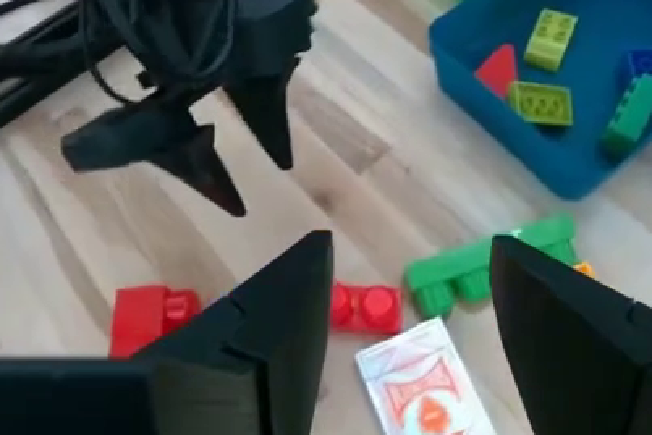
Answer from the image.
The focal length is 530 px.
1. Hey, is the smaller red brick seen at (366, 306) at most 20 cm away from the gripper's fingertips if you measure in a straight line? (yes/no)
No.
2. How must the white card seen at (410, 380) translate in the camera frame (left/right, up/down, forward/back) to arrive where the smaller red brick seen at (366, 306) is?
Left 2.9 cm, up 4.9 cm, forward 0.6 cm.
